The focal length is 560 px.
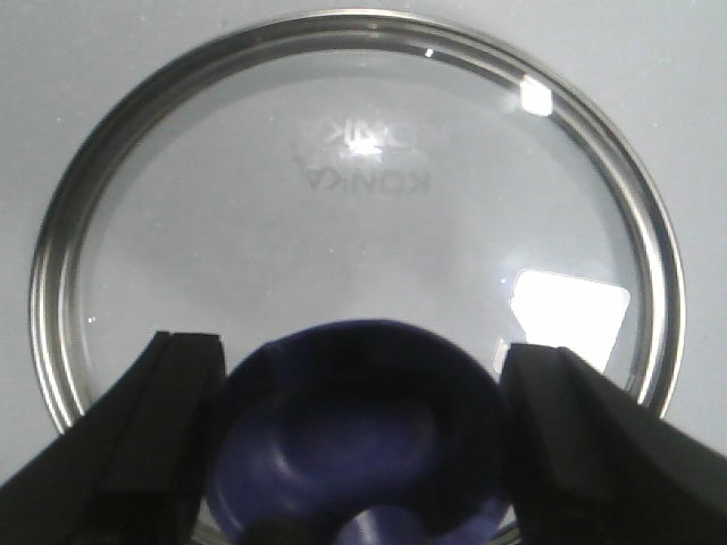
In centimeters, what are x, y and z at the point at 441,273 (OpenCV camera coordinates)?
(2.1, 0.6, 15.3)

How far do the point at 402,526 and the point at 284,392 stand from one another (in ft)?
0.123

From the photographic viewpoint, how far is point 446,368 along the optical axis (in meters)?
0.125

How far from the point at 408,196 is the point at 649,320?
0.244 ft

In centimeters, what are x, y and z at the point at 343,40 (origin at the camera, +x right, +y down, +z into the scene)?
(-0.5, -5.1, 13.8)

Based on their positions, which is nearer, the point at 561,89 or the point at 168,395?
the point at 168,395

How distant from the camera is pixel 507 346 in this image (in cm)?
15.9

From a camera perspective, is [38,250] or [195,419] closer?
[195,419]

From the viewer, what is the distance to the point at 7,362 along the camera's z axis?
157 mm

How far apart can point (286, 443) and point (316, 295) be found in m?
0.042

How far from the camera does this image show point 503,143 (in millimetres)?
143

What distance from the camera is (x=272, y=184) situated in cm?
14.8

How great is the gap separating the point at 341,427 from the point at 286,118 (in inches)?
3.03

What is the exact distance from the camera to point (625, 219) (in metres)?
0.146

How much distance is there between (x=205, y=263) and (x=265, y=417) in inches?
1.88

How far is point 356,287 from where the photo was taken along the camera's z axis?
0.155 meters

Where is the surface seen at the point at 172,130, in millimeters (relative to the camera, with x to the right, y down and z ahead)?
(-49, -31, 144)

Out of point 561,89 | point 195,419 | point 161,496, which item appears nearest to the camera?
point 161,496

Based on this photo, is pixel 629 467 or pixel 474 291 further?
pixel 474 291

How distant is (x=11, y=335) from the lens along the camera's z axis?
0.155 metres

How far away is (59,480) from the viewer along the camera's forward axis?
91 millimetres

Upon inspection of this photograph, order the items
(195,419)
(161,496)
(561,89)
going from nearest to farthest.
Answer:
(161,496), (195,419), (561,89)

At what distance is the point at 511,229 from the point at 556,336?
3.5 centimetres
